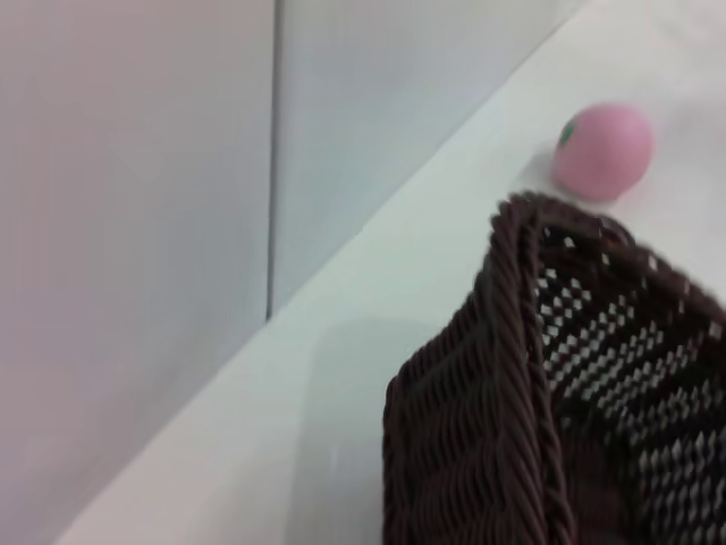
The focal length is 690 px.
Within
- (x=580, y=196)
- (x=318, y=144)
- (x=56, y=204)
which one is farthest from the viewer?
(x=580, y=196)

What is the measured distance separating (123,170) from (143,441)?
167 millimetres

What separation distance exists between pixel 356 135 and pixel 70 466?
20.9 cm

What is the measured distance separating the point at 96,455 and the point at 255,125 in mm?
163

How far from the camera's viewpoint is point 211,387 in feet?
1.21

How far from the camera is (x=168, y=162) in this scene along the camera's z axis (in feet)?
0.79

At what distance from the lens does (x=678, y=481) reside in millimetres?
328

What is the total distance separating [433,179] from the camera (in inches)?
19.36

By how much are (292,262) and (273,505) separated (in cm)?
12.8

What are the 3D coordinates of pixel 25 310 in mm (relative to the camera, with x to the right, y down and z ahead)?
(-104, 11, 221)

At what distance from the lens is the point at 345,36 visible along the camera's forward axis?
0.980 ft

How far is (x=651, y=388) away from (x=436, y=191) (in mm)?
203

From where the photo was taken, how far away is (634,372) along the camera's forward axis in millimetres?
344

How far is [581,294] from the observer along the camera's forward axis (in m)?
0.33

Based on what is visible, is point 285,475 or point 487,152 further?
point 487,152

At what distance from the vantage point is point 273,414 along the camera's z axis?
361 mm

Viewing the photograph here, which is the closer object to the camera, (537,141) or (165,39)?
(165,39)

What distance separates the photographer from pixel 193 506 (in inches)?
12.89

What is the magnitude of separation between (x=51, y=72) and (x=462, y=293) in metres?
0.29

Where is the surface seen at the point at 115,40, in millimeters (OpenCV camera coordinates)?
(-66, -65, 193)

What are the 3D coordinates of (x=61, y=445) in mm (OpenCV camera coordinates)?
(-118, 68, 280)

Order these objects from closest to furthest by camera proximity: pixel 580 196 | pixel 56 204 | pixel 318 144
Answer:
pixel 56 204, pixel 318 144, pixel 580 196

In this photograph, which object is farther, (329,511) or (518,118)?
(518,118)
